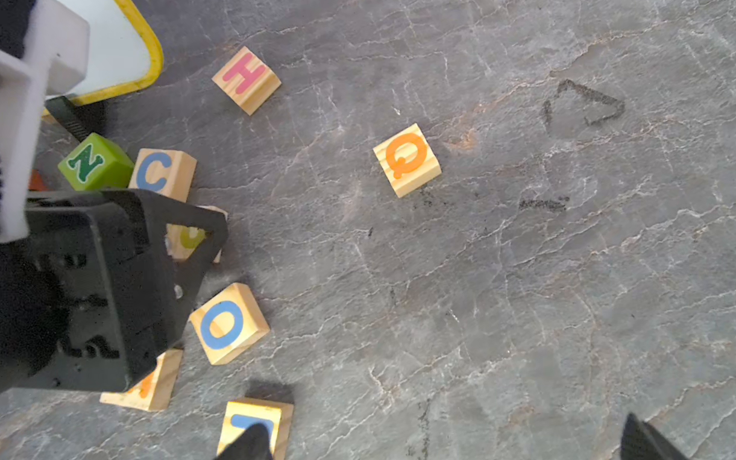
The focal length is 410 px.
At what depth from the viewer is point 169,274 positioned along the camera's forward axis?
17.8 centimetres

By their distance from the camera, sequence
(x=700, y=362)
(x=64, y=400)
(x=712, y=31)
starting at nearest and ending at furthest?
(x=700, y=362)
(x=712, y=31)
(x=64, y=400)

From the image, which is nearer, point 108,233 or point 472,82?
point 108,233

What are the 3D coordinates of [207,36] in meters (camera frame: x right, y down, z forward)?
(-0.112, -0.131, 0.317)

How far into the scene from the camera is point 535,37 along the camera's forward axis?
0.249m

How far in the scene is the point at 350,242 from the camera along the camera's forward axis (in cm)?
24.8

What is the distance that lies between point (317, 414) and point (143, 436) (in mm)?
99

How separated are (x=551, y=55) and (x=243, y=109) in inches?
8.00

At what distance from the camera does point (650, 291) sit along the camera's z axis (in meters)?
0.195

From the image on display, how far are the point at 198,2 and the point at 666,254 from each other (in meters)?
0.358

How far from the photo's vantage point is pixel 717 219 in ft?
0.633

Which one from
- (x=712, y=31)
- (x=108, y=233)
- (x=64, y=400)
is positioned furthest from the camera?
(x=64, y=400)

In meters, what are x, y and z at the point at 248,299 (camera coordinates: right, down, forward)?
(-0.064, 0.036, 0.246)

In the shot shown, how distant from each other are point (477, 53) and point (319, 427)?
0.231 metres

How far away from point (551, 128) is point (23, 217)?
0.240 m

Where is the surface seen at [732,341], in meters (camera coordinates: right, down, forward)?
(0.187, 0.054, 0.178)

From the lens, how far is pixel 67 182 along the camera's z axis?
0.311 meters

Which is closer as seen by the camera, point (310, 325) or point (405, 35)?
point (310, 325)

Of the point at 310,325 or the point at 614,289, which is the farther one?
the point at 310,325

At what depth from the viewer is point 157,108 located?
0.311 m

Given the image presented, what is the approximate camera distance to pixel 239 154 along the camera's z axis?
285mm

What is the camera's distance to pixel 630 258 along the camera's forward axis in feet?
0.660

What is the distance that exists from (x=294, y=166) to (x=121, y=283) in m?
0.131
